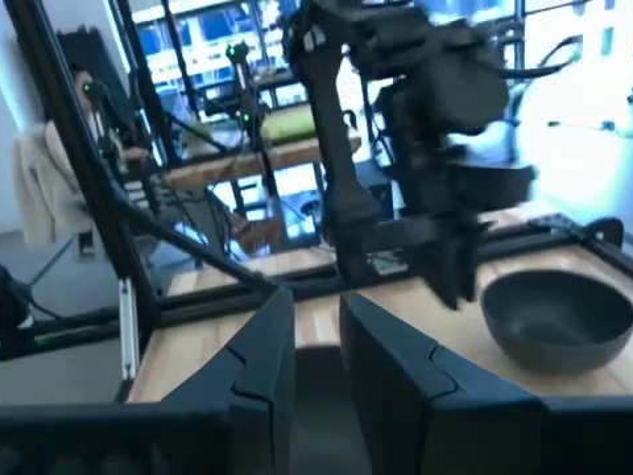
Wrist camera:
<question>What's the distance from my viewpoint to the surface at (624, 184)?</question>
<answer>300.8 centimetres.</answer>
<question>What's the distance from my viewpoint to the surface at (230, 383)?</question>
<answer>6.1 centimetres.</answer>
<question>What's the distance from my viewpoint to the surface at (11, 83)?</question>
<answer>331.4 centimetres.</answer>
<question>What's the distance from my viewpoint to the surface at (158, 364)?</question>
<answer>63.0 centimetres.</answer>
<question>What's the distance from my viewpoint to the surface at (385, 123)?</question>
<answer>38.5 centimetres.</answer>
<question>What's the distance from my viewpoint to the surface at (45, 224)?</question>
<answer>193.6 centimetres.</answer>
